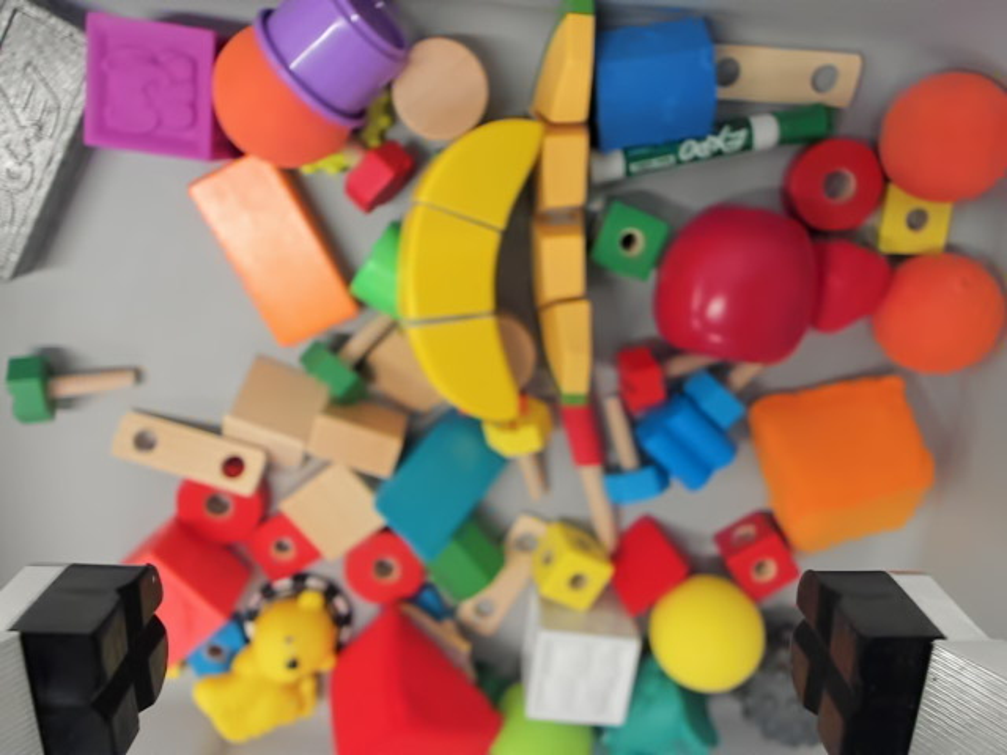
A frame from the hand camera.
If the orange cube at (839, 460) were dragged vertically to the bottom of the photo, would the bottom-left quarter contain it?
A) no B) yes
A
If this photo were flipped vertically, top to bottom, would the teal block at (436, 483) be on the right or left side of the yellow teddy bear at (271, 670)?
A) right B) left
A
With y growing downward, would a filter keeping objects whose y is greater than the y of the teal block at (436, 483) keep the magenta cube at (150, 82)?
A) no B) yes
A
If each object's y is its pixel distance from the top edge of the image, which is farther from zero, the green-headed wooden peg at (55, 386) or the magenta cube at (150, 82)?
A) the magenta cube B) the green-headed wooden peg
B
